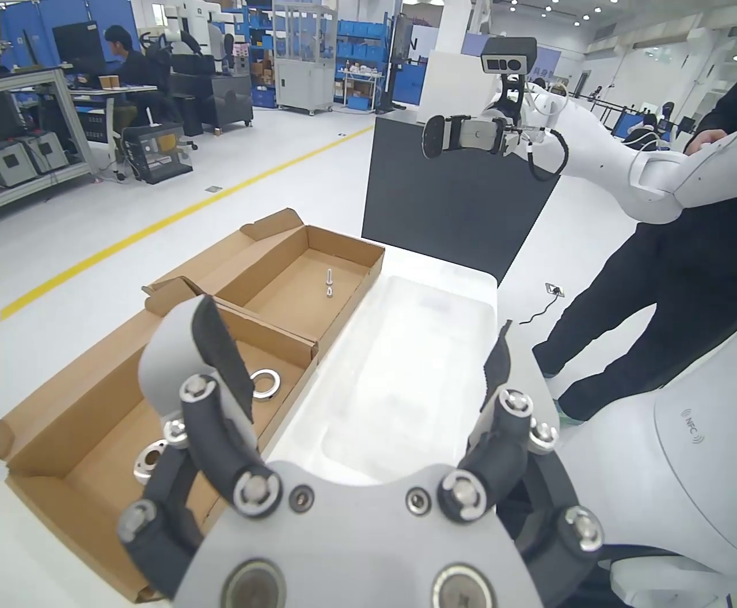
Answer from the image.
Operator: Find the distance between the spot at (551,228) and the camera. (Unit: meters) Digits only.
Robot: 2.79
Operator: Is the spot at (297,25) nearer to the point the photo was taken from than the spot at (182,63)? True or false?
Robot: false
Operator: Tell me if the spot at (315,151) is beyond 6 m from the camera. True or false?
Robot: false
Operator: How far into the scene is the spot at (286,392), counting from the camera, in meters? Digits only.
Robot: 0.43
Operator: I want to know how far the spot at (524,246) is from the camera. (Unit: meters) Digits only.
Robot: 2.41
